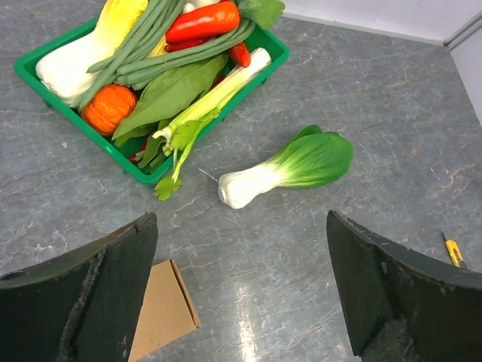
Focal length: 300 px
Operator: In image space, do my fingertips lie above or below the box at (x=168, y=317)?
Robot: above
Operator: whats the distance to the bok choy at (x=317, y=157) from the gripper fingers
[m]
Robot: 0.354
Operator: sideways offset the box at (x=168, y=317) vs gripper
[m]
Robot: left: 0.090
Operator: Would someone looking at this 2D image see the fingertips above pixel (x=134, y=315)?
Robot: yes
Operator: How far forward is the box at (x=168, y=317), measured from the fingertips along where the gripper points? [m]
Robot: 0.023
